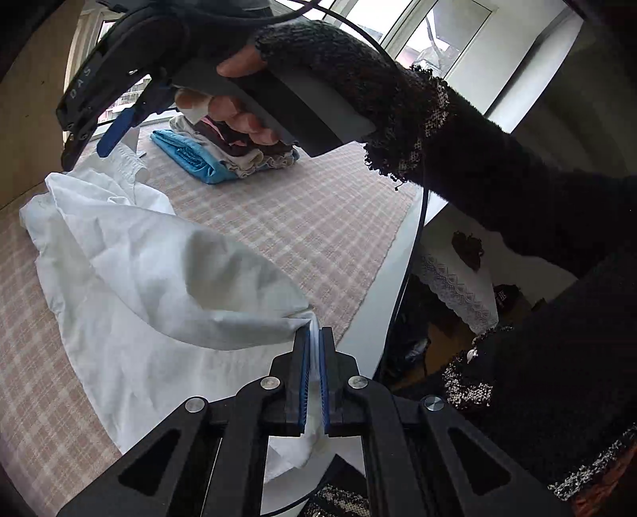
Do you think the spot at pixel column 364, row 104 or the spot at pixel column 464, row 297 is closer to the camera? spot at pixel column 364, row 104
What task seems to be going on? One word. Folding
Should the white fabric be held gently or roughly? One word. Gently
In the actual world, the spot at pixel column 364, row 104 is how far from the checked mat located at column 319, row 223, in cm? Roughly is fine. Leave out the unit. 36
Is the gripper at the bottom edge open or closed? It is closed, or nearly so, with the white cloth pinched between its jaws.
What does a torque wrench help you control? It helps you control how tightly a bolt or nut is turned.
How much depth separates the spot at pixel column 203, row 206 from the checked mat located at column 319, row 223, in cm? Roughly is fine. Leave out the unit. 10
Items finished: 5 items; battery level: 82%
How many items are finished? 5 items are finished.
